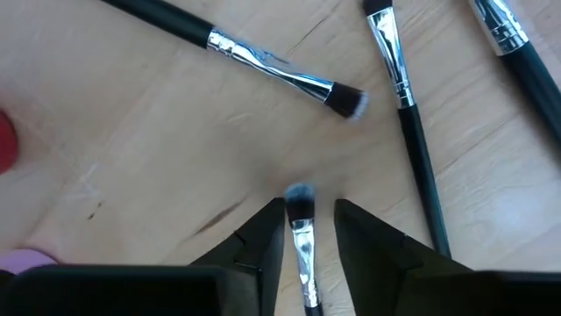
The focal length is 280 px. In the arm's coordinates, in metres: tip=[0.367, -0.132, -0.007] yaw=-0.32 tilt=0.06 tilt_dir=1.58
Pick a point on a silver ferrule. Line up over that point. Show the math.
Silver ferrule: at (505, 33)
Spot straight below the gripper: (309, 209)
Offset right in the image ≈ 0.059 m
Offset up in the image ≈ 0.062 m
Image right, in the arm's axes = (cos(yaw), sin(yaw)) = (cos(-0.32), sin(-0.32)) = (0.949, -0.315)
Image up, in the arm's axes = (-sin(yaw), cos(yaw)) = (0.315, 0.949)
Move = offset right × image right + offset up × image up = 0.059 × (0.949, -0.315) + 0.062 × (0.315, 0.949) = (0.076, 0.040) m
Goal = tip + move = (0.367, -0.132) + (0.076, 0.040) = (0.443, -0.092) m
Distance to move = √(0.076² + 0.040²) = 0.086 m
Lined up to begin with (within 0.02 m)? 0.086 ≥ 0.02, so no
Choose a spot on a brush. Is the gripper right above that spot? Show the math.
Brush: at (390, 46)
Spot straight below the gripper: (309, 209)
Offset right in the image ≈ 0.025 m
Offset up in the image ≈ 0.059 m
Image right, in the arm's axes = (cos(yaw), sin(yaw)) = (cos(-0.32), sin(-0.32)) = (0.949, -0.315)
Image up, in the arm's axes = (-sin(yaw), cos(yaw)) = (0.315, 0.949)
Move = offset right × image right + offset up × image up = 0.025 × (0.949, -0.315) + 0.059 × (0.315, 0.949) = (0.042, 0.048) m
Goal = tip + move = (0.367, -0.132) + (0.042, 0.048) = (0.409, -0.084) m
Distance to move = √(0.042² + 0.048²) = 0.064 m
Lined up (within 0.02 m)? 0.064 ≥ 0.02, so no
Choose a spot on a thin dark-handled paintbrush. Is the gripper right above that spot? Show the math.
Thin dark-handled paintbrush: at (514, 51)
Spot straight below the gripper: (309, 209)
Offset right in the image ≈ 0.062 m
Offset up in the image ≈ 0.056 m
Image right, in the arm's axes = (cos(yaw), sin(yaw)) = (cos(-0.32), sin(-0.32)) = (0.949, -0.315)
Image up, in the arm's axes = (-sin(yaw), cos(yaw)) = (0.315, 0.949)
Move = offset right × image right + offset up × image up = 0.062 × (0.949, -0.315) + 0.056 × (0.315, 0.949) = (0.076, 0.034) m
Goal = tip + move = (0.367, -0.132) + (0.076, 0.034) = (0.443, -0.098) m
Distance to move = √(0.076² + 0.034²) = 0.083 m
Lined up (within 0.02 m)? 0.083 ≥ 0.02, so no
